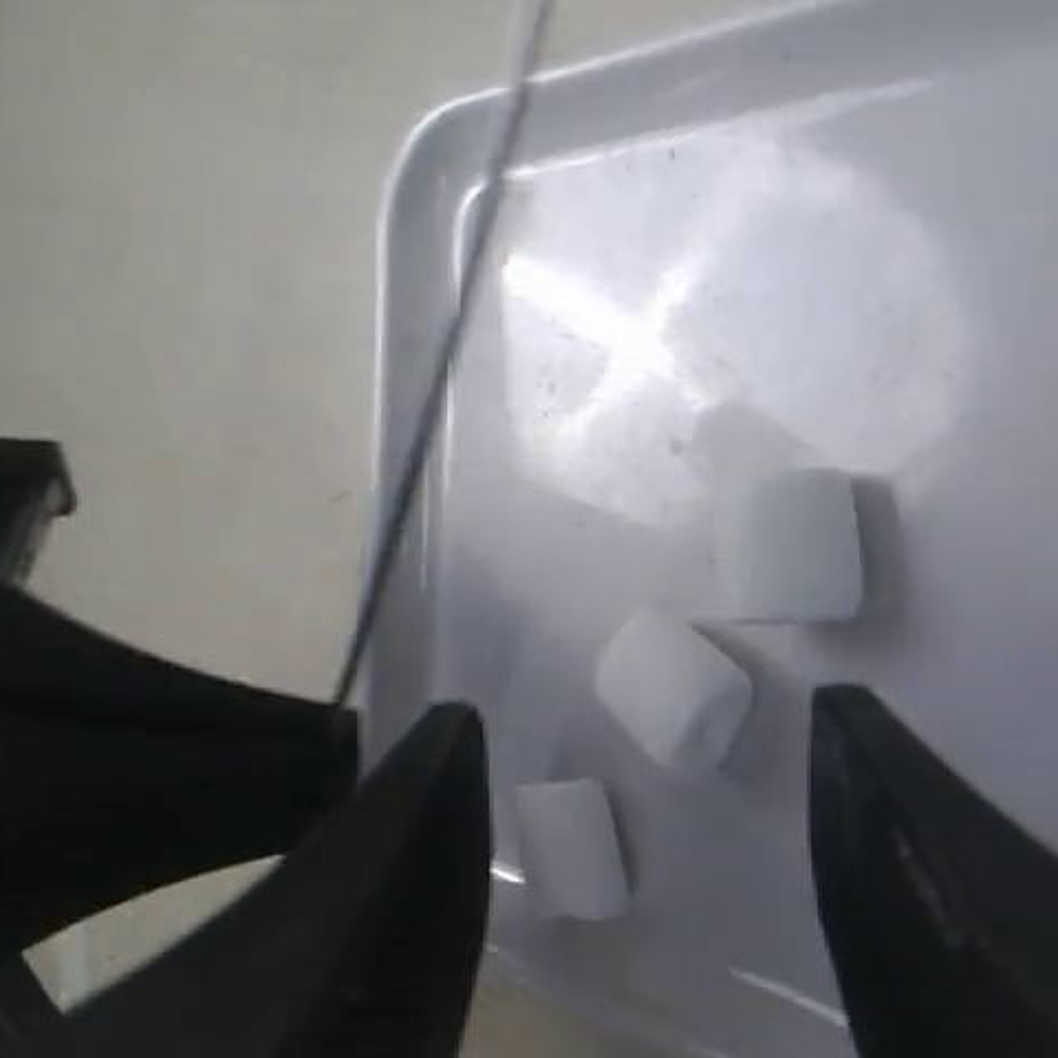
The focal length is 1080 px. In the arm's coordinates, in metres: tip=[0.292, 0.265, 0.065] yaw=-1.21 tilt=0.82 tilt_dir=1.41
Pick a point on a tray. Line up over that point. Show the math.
Tray: at (999, 258)
Where the gripper would land: (967, 696)
Error right in the picture ≈ 0.005 m
Error up in the picture ≈ 0.071 m
Picture right, in the arm's axes = (cos(yaw), sin(yaw)) = (cos(-1.21), sin(-1.21)) = (0.353, -0.936)
Picture up, in the arm's axes = (-sin(yaw), cos(yaw)) = (0.936, 0.353)
Move = error right × picture right + error up × picture up = 0.005 × (0.353, -0.936) + 0.071 × (0.936, 0.353) = (0.068, 0.020) m
Target = tip + move = (0.292, 0.265) + (0.068, 0.020) = (0.360, 0.285) m
Distance to move = √(0.068² + 0.020²) = 0.071 m
Lined up before moving (within 0.02 m)? 0.071 ≥ 0.02, so no
